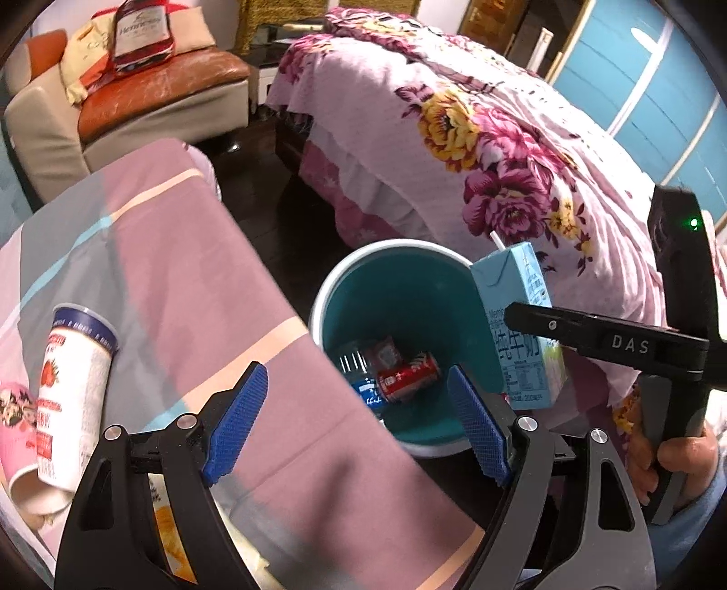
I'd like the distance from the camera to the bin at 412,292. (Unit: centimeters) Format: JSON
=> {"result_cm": 38.1}
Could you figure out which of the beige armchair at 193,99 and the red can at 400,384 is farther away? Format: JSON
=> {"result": "beige armchair"}
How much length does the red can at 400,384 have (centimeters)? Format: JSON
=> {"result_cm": 9.4}
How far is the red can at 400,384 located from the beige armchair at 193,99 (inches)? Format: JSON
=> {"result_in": 40.1}
